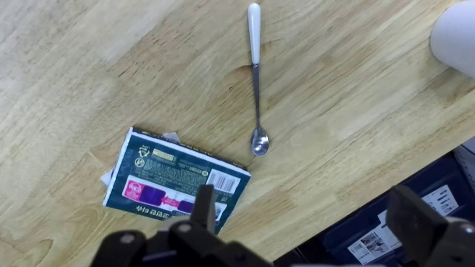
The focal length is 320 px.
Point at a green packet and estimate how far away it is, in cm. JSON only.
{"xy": [162, 171], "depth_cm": 38.9}
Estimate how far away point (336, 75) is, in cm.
38.6
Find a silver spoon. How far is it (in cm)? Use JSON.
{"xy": [259, 138], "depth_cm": 40.5}
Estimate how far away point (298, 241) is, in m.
0.516
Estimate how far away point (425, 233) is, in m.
0.129
